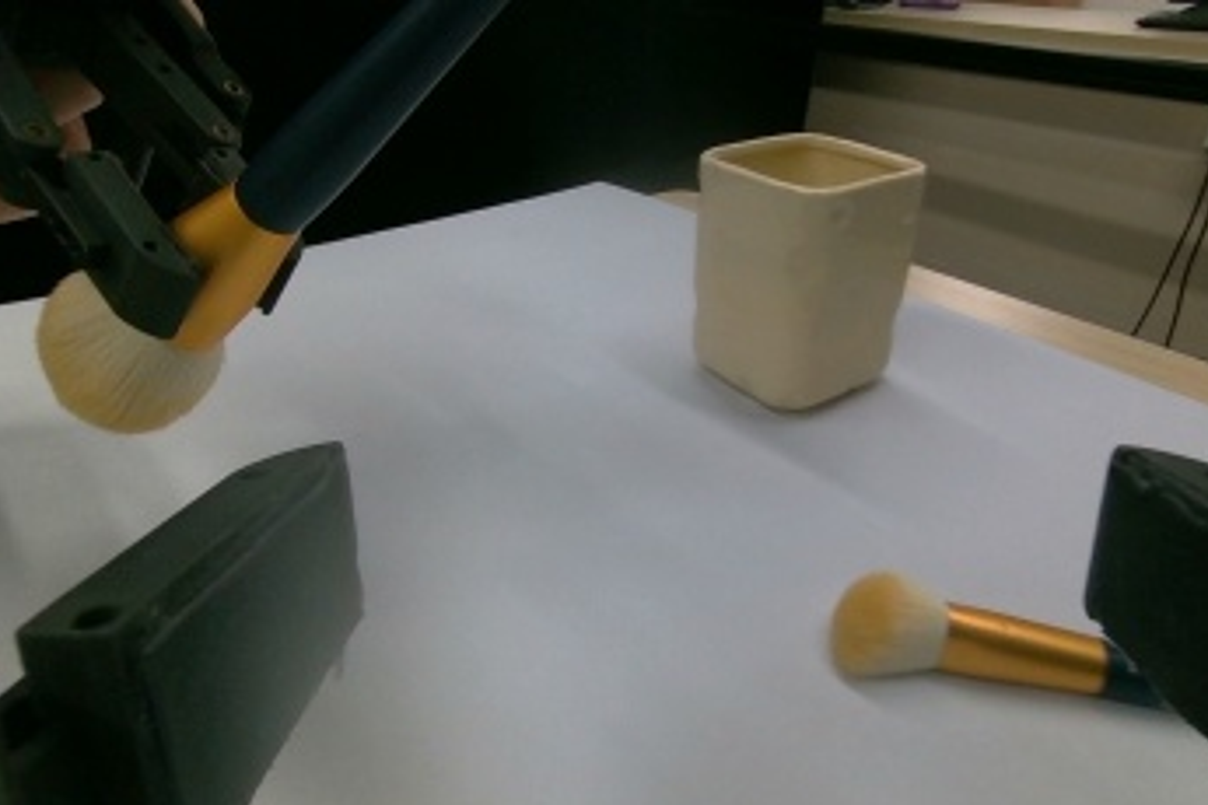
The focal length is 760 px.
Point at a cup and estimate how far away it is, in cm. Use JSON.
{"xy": [810, 264], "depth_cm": 31.5}
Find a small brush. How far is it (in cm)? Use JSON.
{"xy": [964, 638], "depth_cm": 22.8}
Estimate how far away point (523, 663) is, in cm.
23.9
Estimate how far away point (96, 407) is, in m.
0.197
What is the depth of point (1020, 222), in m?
1.432
